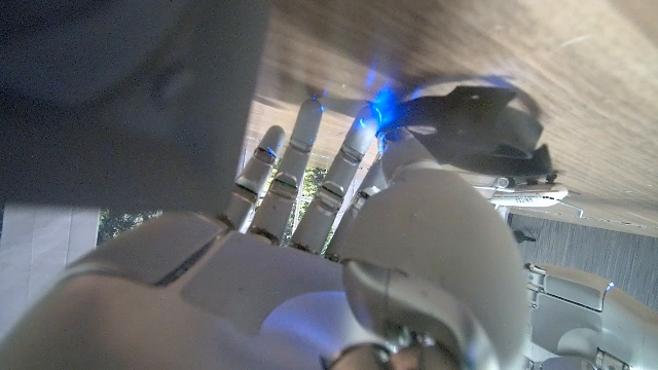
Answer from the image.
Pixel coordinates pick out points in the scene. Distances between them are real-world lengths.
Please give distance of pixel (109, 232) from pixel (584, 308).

Roughly 836 millimetres.

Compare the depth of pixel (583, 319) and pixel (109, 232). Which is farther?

Pixel (109, 232).

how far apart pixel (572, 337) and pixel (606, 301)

Roughly 45 millimetres.

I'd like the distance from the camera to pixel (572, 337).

Roughly 233 millimetres.

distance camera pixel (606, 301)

Roughly 220 millimetres.

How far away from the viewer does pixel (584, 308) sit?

Roughly 228 millimetres.

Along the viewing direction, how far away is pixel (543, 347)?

Roughly 245 millimetres.

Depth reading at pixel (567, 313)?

Roughly 236 millimetres.

